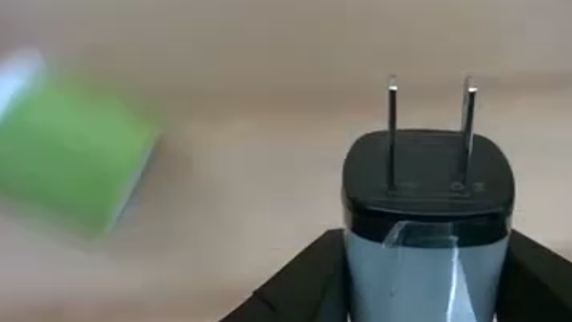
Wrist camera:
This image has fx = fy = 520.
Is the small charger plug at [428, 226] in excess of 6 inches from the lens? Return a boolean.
false
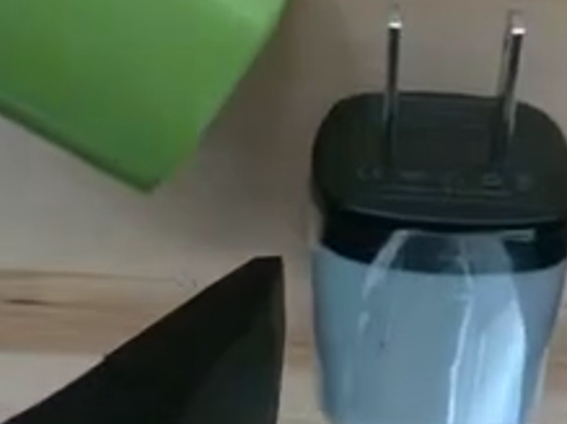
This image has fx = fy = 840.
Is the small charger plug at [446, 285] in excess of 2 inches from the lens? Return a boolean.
true
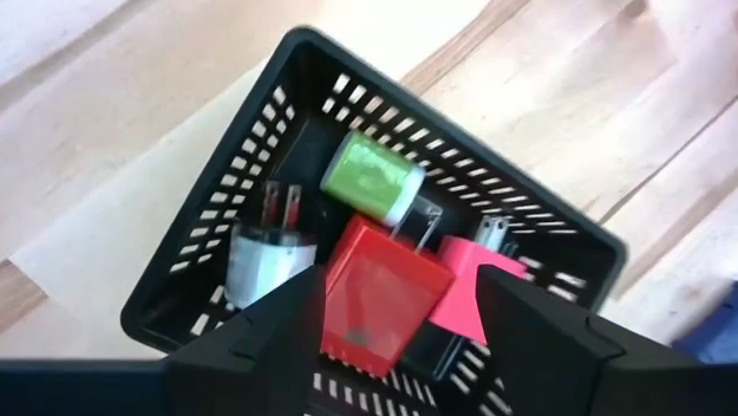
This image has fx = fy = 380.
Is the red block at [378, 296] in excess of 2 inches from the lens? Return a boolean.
true
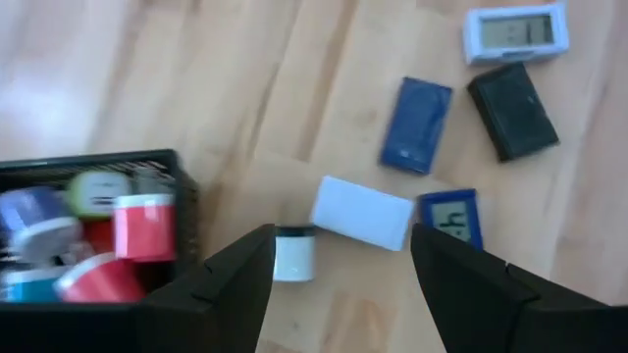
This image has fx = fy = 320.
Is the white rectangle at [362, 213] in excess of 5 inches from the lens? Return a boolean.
true
